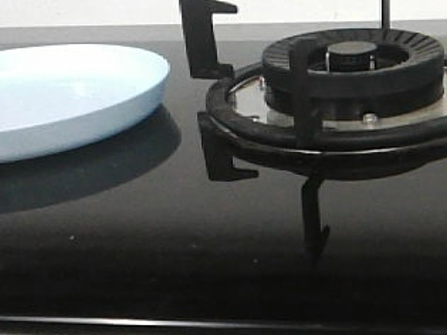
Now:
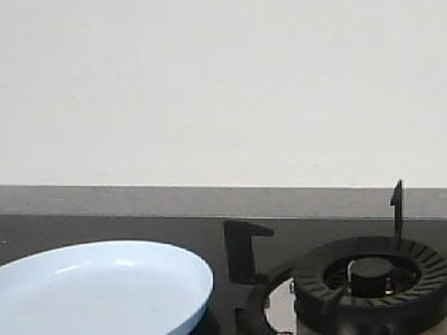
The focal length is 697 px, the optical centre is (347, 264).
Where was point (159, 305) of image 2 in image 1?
[109, 100]
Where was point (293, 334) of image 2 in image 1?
[261, 117]
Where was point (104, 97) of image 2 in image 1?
out of view
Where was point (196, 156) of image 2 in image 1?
out of view
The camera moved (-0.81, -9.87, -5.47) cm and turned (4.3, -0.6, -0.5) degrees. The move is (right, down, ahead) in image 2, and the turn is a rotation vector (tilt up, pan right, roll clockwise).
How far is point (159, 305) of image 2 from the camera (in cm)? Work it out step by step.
Same point in image 1: (109, 100)
Lens distortion: small
With the camera's turn undone = (109, 100) rotated by (-4.3, 0.6, 0.5) degrees = (122, 153)
Shift in y = 153 - 305 = -152 px
Pixels from centre = 153 - 264 = -111 px
Depth = (focal length × move down - pixels from centre × move ahead) / shift = (697 × (-9.87) - (-111) × (-5.47)) / (-152) = (-6879.39 - 607.17) / (-152) = -7486.56 / (-152) = 49.3 cm
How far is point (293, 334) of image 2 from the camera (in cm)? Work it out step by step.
Same point in image 1: (261, 117)
Lens distortion: small
With the camera's turn undone = (261, 117) rotated by (-4.3, 0.6, 0.5) degrees = (271, 170)
Shift in y = 170 - 334 = -164 px
Pixels from centre = 170 - 264 = -94 px
Depth = (focal length × move down - pixels from centre × move ahead) / shift = (697 × (-9.87) - (-94) × (-5.47)) / (-164) = (-6879.39 - 514.18) / (-164) = -7393.57 / (-164) = 45.1 cm
